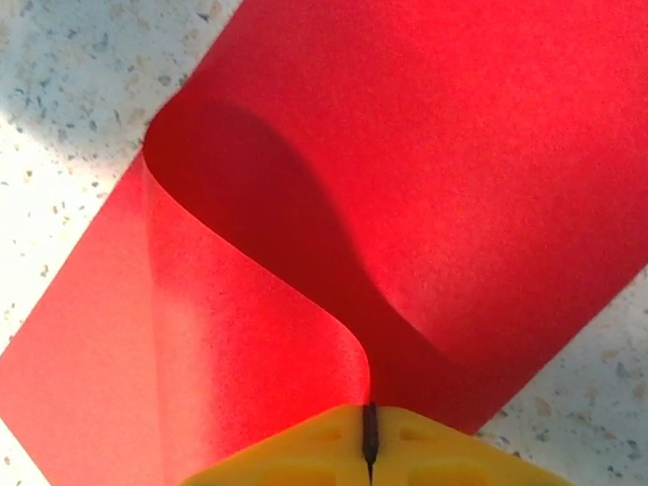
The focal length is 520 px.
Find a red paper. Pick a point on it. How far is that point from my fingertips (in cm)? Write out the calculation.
Where the fingertips would meet: at (372, 434), depth ≈ 9.3 cm
Red paper: at (449, 124), depth ≈ 9.9 cm
Forward = object depth − fingertip depth = 9.9 − 9.3 = 0.6 cm
Right of the fingertips ≈ 1.5 cm
Down from the fingertips ≈ -5.7 cm
Straight-line distance = √(forward² + right² + down²) = √(0.6² + 1.5² + (-5.7)²) = 5.9 cm
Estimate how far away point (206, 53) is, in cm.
11.6
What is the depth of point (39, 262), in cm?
13.3
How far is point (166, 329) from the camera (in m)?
0.12
